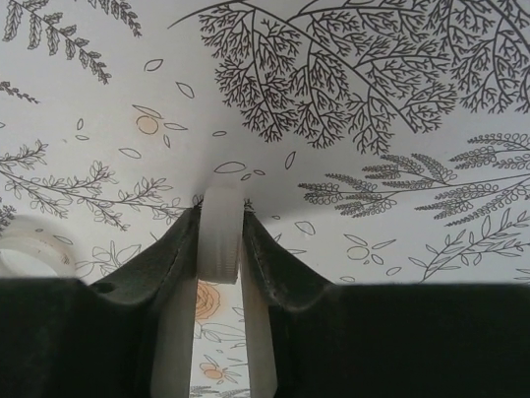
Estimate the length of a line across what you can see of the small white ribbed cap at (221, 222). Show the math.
Physical span ~ 3.4 cm
Endpoints: (216, 282), (224, 187)
Span in pixels = sqrt((224 - 216)**2 + (282 - 187)**2) = 95 px
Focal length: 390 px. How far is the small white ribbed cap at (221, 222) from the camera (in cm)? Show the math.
Depth = focal length * physical span / span in pixels = 390 * 3.4 / 95 = 14.0 cm
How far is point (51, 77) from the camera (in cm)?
12.6
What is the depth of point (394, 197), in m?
0.134
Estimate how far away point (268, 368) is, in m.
0.072
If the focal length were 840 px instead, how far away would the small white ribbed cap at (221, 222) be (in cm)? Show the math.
Depth = focal length * physical span / span in pixels = 840 * 3.4 / 95 = 30.1 cm
